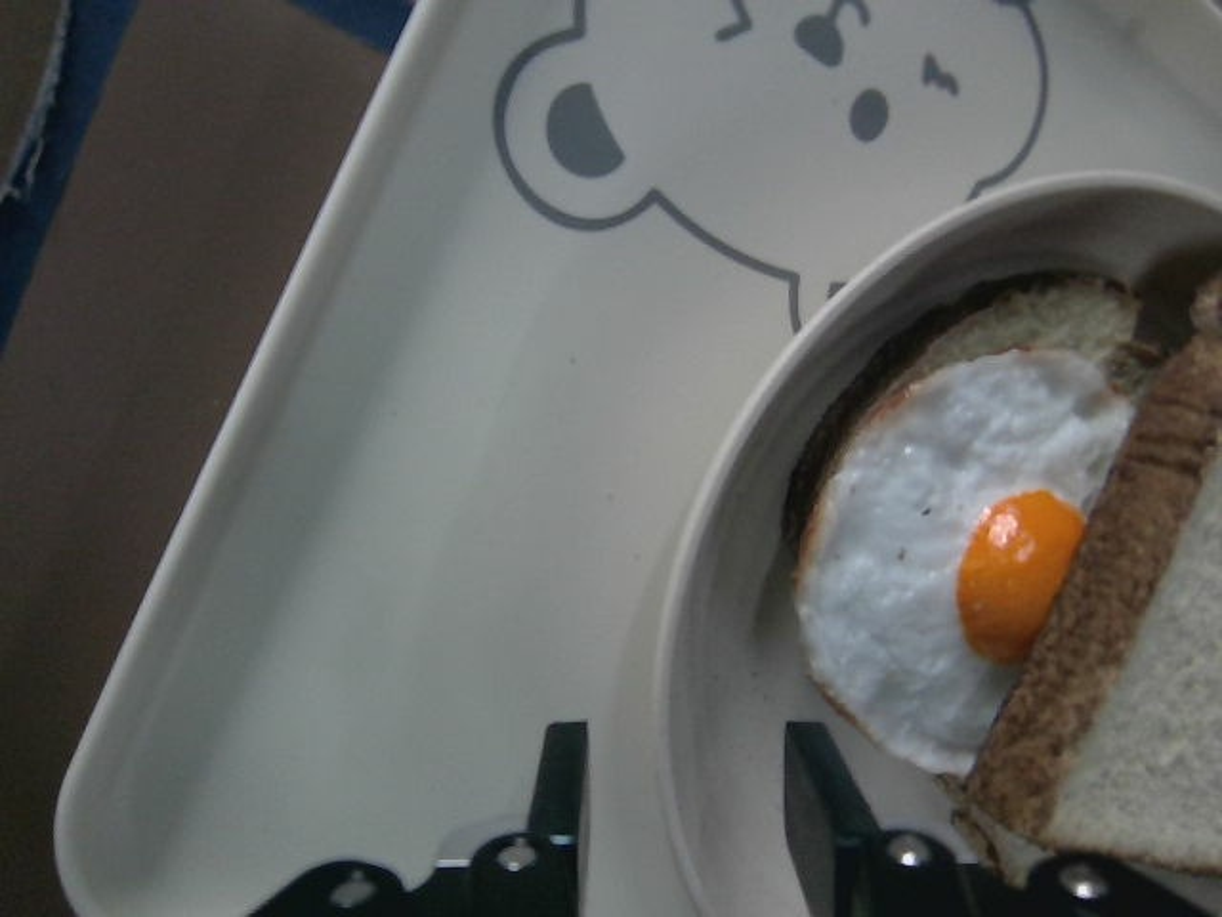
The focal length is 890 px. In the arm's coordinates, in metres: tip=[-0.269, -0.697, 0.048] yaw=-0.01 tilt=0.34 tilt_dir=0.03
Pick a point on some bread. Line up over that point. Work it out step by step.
Bread: at (1100, 755)
Spot straight below the gripper: (606, 697)
Error right in the picture ≈ 0.069 m
Error up in the picture ≈ 0.004 m
Picture right, in the arm's axes = (cos(yaw), sin(yaw)) = (cos(-0.01), sin(-0.01)) = (1.000, -0.010)
Picture up, in the arm's axes = (-sin(yaw), cos(yaw)) = (0.010, 1.000)
Move = error right × picture right + error up × picture up = 0.069 × (1.000, -0.010) + 0.004 × (0.010, 1.000) = (0.069, 0.003) m
Goal = tip + move = (-0.269, -0.697) + (0.069, 0.003) = (-0.200, -0.694) m
Distance to move = √(0.069² + 0.003²) = 0.069 m
Lined up to begin with (within 0.02 m)? 0.069 ≥ 0.02, so no
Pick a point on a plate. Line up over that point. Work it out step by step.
Plate: at (732, 669)
Spot straight below the gripper: (606, 697)
Error right in the picture ≈ 0.030 m
Error up in the picture ≈ 0.003 m
Picture right, in the arm's axes = (cos(yaw), sin(yaw)) = (cos(-0.01), sin(-0.01)) = (1.000, -0.010)
Picture up, in the arm's axes = (-sin(yaw), cos(yaw)) = (0.010, 1.000)
Move = error right × picture right + error up × picture up = 0.030 × (1.000, -0.010) + 0.003 × (0.010, 1.000) = (0.030, 0.003) m
Goal = tip + move = (-0.269, -0.697) + (0.030, 0.003) = (-0.239, -0.694) m
Distance to move = √(0.030² + 0.003²) = 0.030 m
Lined up to begin with (within 0.02 m)? 0.030 ≥ 0.02, so no
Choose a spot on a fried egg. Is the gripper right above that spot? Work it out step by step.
Fried egg: at (944, 533)
Spot straight below the gripper: (606, 697)
Error right in the picture ≈ 0.056 m
Error up in the picture ≈ 0.041 m
Picture right, in the arm's axes = (cos(yaw), sin(yaw)) = (cos(-0.01), sin(-0.01)) = (1.000, -0.010)
Picture up, in the arm's axes = (-sin(yaw), cos(yaw)) = (0.010, 1.000)
Move = error right × picture right + error up × picture up = 0.056 × (1.000, -0.010) + 0.041 × (0.010, 1.000) = (0.056, 0.040) m
Goal = tip + move = (-0.269, -0.697) + (0.056, 0.040) = (-0.213, -0.657) m
Distance to move = √(0.056² + 0.040²) = 0.069 m
Lined up (within 0.02 m)? 0.069 ≥ 0.02, so no
